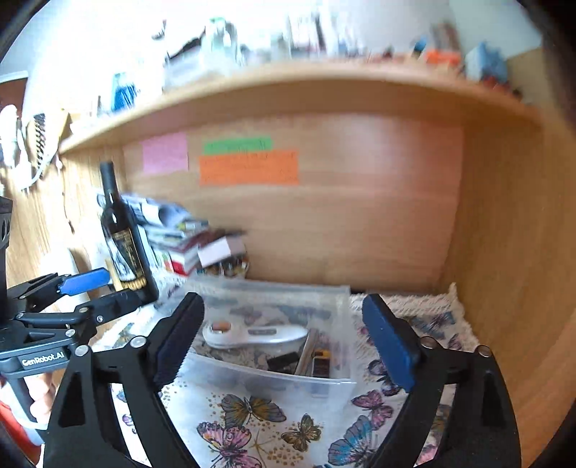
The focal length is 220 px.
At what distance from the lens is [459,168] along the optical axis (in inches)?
11.70

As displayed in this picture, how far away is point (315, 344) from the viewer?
0.298m

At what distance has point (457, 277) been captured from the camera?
0.306m

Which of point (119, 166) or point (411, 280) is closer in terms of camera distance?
point (411, 280)

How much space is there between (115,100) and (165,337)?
14.42 inches

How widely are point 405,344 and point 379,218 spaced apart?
0.349 metres

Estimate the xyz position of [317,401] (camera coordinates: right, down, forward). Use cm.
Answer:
(4.0, 18.4, 20.2)

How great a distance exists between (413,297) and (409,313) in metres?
0.032

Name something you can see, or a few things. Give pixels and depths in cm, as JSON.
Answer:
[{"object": "metal tube", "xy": [306, 351], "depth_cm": 28.1}]

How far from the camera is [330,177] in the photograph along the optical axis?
0.377 metres

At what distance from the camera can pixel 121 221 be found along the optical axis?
1.032 ft

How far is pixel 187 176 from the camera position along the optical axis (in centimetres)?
44.3

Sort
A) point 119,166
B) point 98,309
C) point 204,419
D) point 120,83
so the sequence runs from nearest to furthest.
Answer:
point 98,309 < point 204,419 < point 120,83 < point 119,166

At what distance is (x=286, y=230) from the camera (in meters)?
0.437

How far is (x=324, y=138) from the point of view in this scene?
351 millimetres

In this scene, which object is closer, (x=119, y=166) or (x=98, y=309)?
(x=98, y=309)

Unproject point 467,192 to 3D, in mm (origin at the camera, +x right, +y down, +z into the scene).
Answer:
(325, -82, 285)

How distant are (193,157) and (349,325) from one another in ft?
1.443
